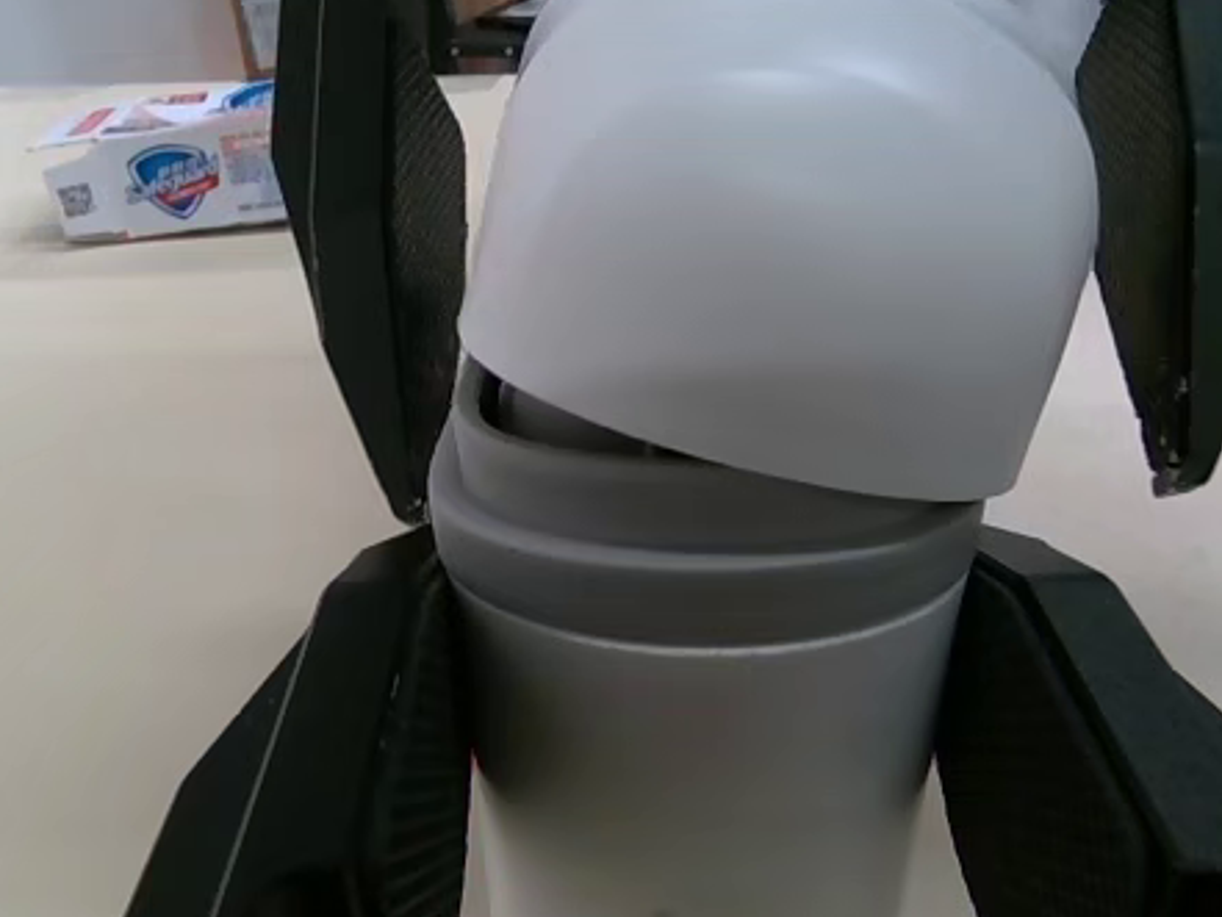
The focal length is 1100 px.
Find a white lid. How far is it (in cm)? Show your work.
Pixel: (791, 231)
Endpoints: (511, 108), (1081, 281)
Span in the image = sqrt((1081 - 511)**2 + (281 - 108)**2) = 596 px
Real span ~ 3.9 cm
Depth = focal length * real span / span in the image = 1100 * 3.9 / 596 = 7.2 cm
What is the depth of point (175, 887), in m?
0.061
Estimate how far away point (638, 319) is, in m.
0.067
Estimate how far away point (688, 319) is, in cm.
6.7
